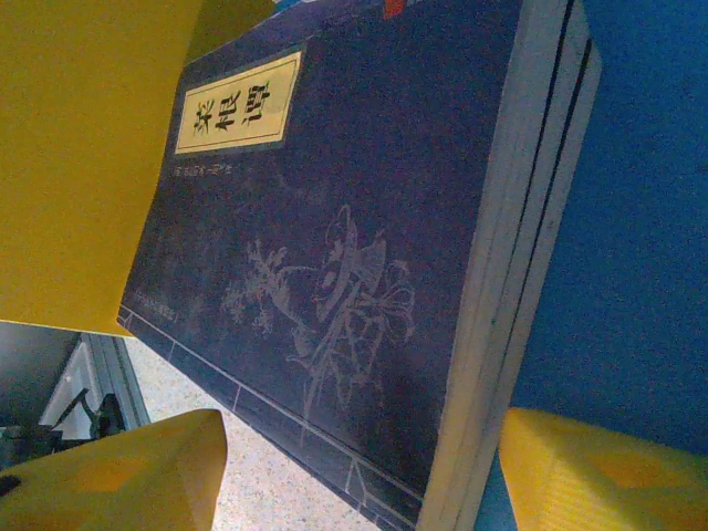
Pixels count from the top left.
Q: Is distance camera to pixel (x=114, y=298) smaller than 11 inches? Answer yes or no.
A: Yes.
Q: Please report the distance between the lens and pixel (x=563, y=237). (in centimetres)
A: 10.4
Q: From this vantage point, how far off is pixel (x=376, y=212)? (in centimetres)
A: 10.2
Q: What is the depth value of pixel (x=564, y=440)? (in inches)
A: 2.9
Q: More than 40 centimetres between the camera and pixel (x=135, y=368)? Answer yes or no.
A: Yes.
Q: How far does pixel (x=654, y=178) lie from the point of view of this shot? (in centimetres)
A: 9.2
